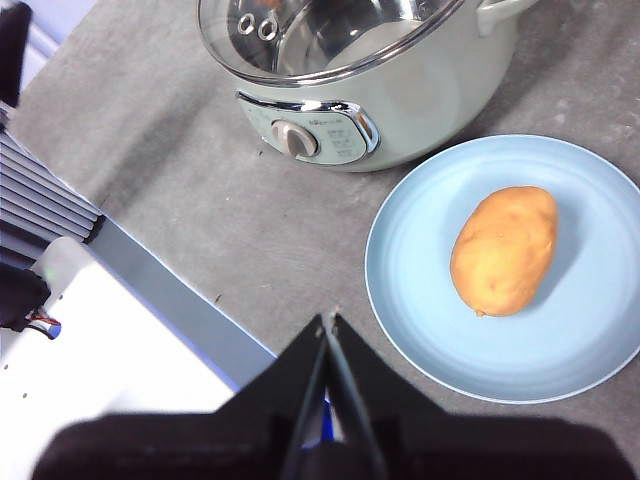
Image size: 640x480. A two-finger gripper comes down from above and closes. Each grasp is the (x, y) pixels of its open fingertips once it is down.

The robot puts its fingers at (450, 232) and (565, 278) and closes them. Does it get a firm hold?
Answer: Yes

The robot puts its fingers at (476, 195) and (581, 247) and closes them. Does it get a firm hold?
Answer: Yes

